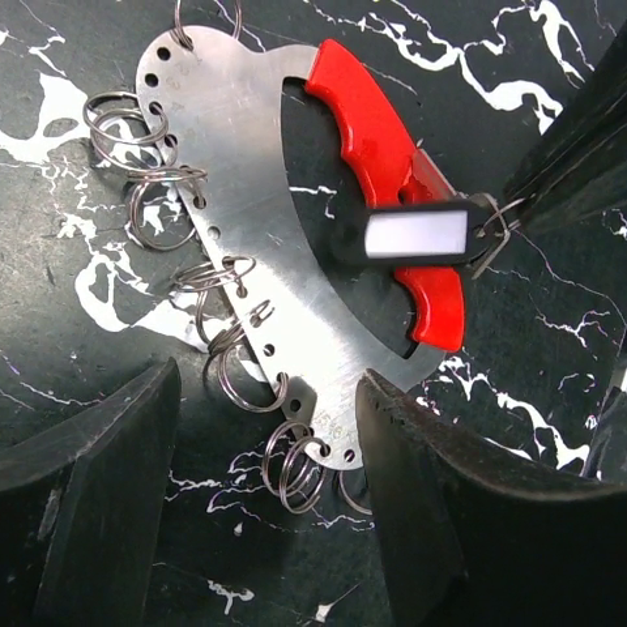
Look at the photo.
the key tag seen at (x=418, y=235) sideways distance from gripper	right by 45 mm
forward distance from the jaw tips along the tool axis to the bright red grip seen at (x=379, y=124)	86 mm
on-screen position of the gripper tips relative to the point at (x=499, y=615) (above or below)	above
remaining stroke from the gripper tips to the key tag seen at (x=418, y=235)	34 mm
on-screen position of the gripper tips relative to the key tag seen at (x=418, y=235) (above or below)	below
